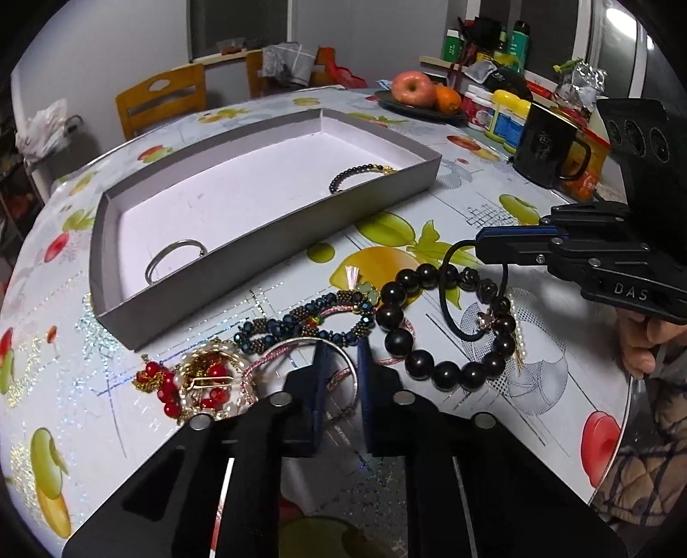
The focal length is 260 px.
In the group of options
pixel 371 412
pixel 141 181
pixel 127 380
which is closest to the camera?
pixel 371 412

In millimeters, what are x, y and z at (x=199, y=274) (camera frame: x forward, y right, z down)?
(125, -77, -5)

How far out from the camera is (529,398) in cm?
11.5

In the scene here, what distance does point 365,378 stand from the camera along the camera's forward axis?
0.303ft

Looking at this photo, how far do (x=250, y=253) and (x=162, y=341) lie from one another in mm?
77

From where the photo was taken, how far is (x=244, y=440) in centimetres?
6.0

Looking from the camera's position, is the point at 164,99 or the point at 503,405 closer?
the point at 503,405

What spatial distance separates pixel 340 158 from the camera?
271mm

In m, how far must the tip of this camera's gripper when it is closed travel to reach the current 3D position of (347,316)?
0.024

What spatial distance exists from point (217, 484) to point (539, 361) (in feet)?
0.584

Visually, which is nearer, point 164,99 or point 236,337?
point 236,337

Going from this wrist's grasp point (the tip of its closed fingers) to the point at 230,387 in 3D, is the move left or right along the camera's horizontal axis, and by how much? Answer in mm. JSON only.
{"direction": "left", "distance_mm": 55}

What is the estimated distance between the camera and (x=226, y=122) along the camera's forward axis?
38.6 centimetres

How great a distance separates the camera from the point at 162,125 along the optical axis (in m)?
0.785

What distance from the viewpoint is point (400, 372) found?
0.128m

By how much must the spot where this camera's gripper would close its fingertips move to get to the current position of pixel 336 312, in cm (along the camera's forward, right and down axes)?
(1.8, -0.4, -1.9)

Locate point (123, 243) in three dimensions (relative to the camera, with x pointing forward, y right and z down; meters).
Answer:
(0.176, -0.199, -0.036)

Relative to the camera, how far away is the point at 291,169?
0.818 ft

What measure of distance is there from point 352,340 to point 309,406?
0.059 meters

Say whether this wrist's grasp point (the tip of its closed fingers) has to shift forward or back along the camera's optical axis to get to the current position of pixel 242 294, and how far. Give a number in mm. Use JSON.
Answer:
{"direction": "forward", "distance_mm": 23}

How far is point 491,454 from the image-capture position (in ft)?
0.165

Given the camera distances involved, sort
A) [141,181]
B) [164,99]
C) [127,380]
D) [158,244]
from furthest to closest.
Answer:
[164,99]
[141,181]
[158,244]
[127,380]

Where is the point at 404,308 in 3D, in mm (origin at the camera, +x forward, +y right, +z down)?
(153, 36, 14)

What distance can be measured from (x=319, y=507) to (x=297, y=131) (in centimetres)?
37.3

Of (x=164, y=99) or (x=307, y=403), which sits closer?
(x=307, y=403)

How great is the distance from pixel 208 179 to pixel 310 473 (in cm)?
27.5

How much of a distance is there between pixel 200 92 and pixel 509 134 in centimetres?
112.4
